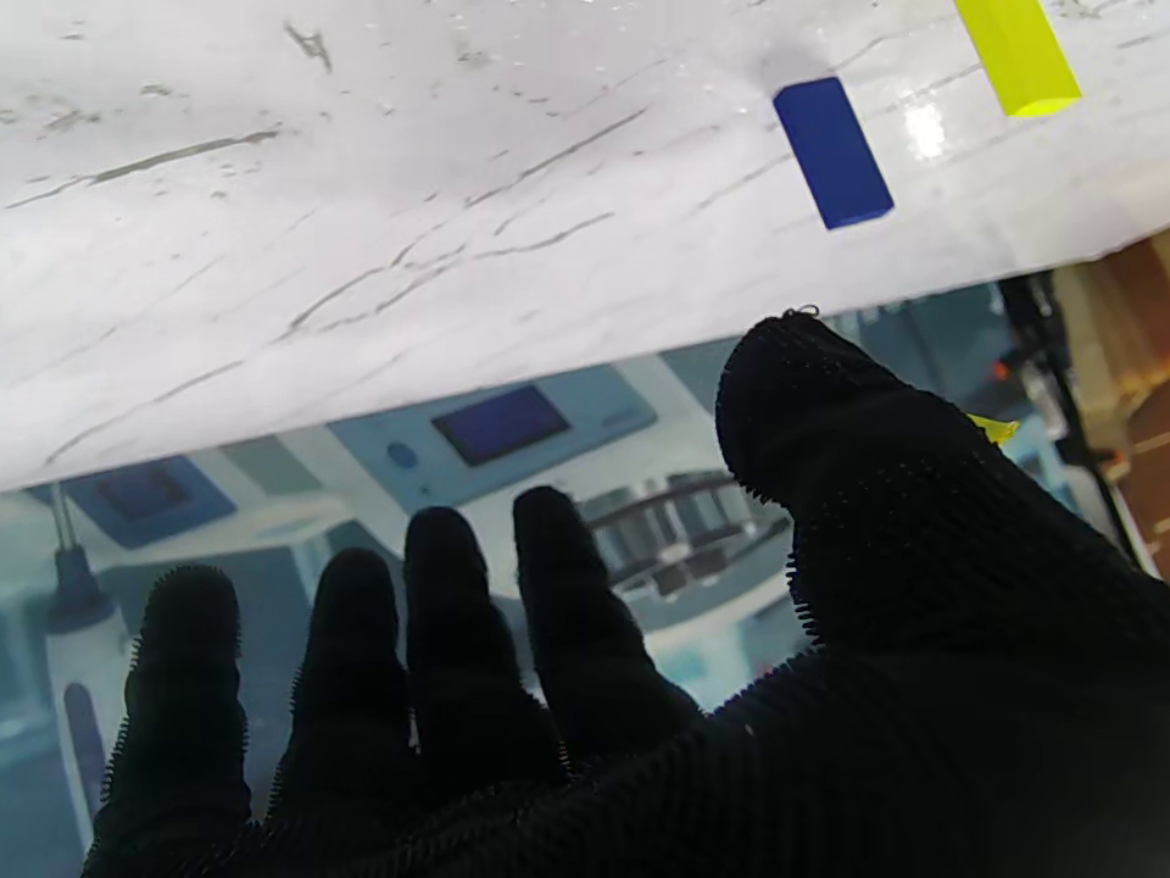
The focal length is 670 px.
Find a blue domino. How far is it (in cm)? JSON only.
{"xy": [817, 114], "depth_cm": 18.9}
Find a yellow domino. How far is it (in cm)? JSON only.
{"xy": [1032, 83], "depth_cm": 14.5}
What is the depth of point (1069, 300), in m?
1.076
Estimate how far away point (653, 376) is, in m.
0.716
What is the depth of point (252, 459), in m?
0.564
